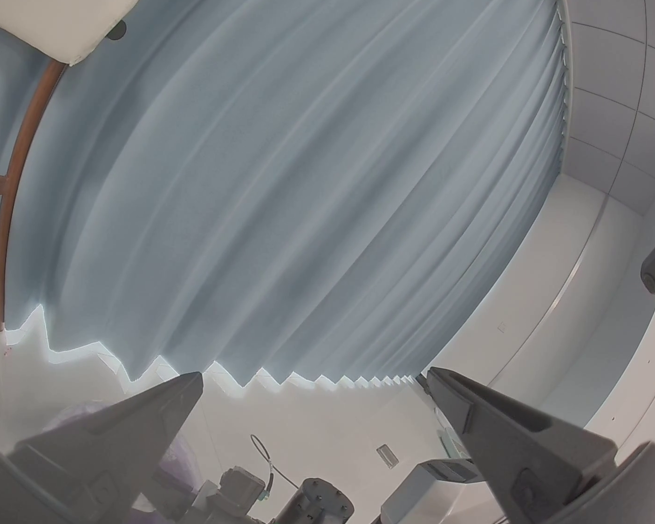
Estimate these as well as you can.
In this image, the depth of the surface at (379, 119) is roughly 50.9 cm.
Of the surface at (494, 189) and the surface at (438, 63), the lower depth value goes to the surface at (438, 63).
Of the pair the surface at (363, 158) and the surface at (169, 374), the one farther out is the surface at (169, 374).
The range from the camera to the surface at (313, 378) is 108.4 cm.
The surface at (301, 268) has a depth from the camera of 70.3 cm.
